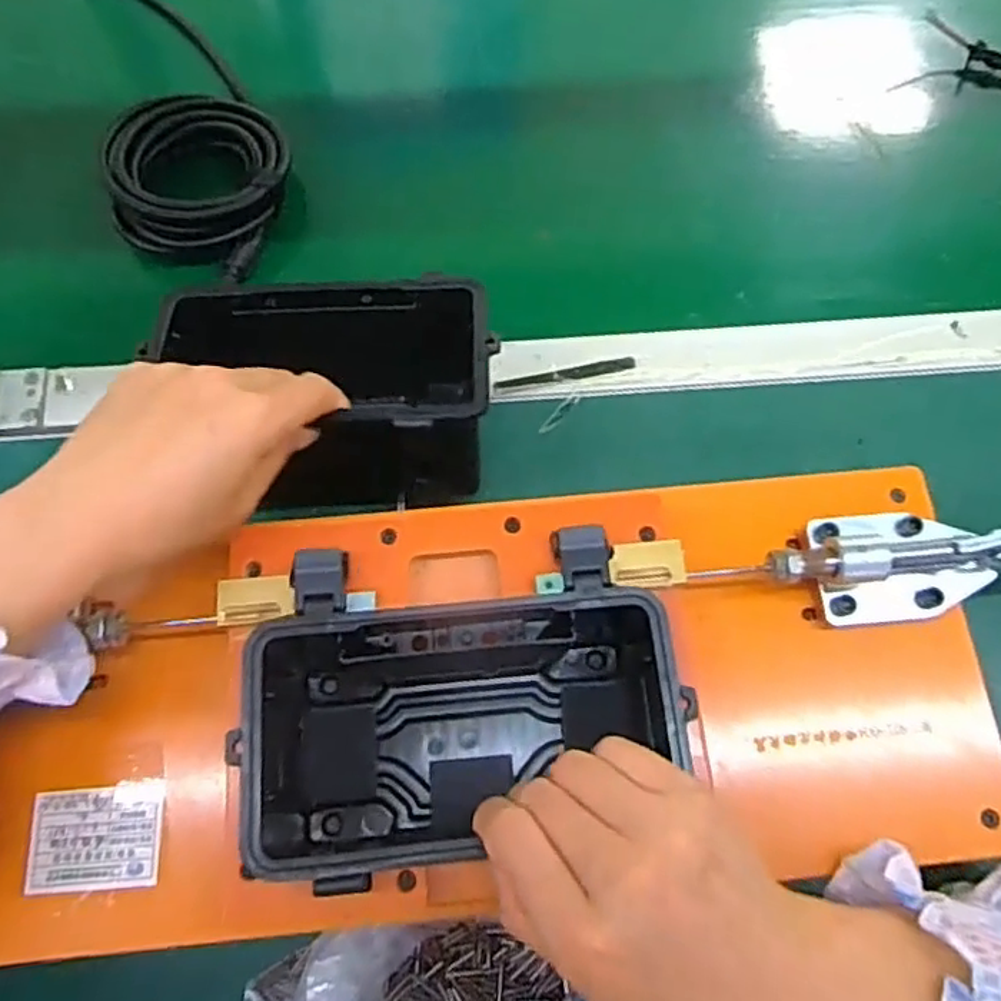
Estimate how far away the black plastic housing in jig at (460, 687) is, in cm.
35.8
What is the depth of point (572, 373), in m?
0.505
